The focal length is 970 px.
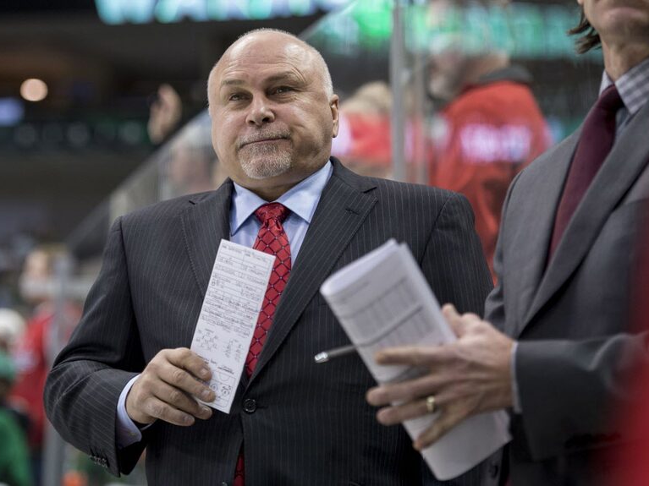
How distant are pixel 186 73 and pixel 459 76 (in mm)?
16643

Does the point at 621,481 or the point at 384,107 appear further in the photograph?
the point at 384,107

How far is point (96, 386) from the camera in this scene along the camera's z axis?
6.22ft

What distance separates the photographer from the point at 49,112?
56.0ft

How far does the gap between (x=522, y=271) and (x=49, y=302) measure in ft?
21.7

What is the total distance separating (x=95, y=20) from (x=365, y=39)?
12.9m

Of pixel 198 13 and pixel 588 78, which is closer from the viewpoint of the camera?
pixel 588 78

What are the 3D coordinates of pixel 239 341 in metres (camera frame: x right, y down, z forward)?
(-0.15, 0.17, 1.68)

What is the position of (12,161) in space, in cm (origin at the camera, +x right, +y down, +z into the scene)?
(-562, -148, 1745)

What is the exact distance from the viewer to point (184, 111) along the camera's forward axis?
50.2 ft

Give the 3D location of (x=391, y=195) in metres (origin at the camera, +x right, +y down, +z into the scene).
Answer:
(0.14, -0.10, 1.97)

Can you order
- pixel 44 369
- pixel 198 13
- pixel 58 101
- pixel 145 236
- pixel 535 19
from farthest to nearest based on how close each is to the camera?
pixel 58 101 → pixel 198 13 → pixel 44 369 → pixel 535 19 → pixel 145 236

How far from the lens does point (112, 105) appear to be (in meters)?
17.7

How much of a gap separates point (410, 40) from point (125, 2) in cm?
1208

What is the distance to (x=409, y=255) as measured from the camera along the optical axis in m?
1.26

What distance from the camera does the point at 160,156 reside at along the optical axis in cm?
474

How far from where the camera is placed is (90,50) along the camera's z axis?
57.6 ft

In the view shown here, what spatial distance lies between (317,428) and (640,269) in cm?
71

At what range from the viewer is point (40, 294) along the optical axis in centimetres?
802

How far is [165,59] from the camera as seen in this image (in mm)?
18132

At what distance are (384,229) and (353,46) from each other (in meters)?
1.32

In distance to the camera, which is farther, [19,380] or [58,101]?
[58,101]

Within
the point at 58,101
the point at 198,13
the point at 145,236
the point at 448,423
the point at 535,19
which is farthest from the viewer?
the point at 58,101
